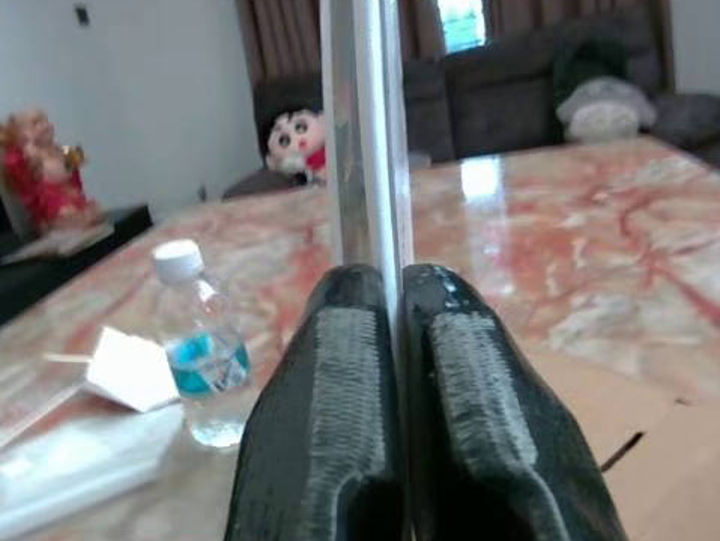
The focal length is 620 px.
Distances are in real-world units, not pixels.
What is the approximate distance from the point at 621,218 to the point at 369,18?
0.597 meters

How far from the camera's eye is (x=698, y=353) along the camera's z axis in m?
0.380

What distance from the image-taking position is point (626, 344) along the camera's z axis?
1.331 ft

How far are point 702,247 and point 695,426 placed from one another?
27.0 cm

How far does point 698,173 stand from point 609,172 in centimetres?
10.8

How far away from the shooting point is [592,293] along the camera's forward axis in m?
0.482

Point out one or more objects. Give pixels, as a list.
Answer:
- water bottle [202, 349]

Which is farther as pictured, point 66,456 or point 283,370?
point 66,456

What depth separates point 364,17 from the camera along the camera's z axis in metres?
0.100

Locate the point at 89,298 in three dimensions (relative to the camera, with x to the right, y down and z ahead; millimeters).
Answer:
(-337, 35, 749)

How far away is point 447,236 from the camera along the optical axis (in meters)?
0.679

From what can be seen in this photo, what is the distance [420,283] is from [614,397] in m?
0.298

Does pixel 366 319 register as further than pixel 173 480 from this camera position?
No

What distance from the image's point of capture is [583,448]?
0.203 ft

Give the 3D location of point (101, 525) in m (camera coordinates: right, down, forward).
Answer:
(-0.143, 0.141, 0.337)

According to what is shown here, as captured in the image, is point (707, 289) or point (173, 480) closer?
point (173, 480)

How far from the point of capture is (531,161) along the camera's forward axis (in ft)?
3.064

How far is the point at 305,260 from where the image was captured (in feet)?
2.319
